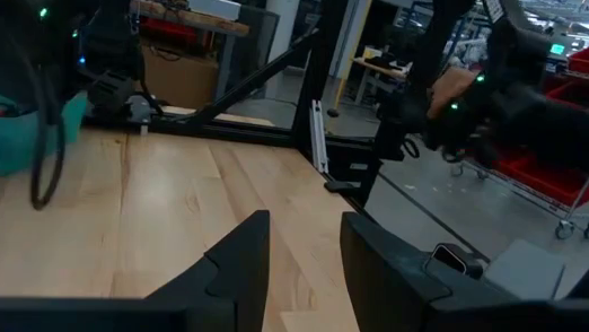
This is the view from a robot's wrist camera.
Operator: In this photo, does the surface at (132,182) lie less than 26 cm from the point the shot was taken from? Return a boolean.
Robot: False
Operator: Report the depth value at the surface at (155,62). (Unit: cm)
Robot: The camera is 209.5 cm from the surface at (155,62).
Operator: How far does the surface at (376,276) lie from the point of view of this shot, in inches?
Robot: It's roughly 3.1 in from the lens.
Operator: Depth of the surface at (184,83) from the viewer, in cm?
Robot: 220.3 cm, roughly.
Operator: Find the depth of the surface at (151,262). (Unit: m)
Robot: 0.346 m, roughly.
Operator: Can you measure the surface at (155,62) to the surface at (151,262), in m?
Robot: Around 2.001 m.
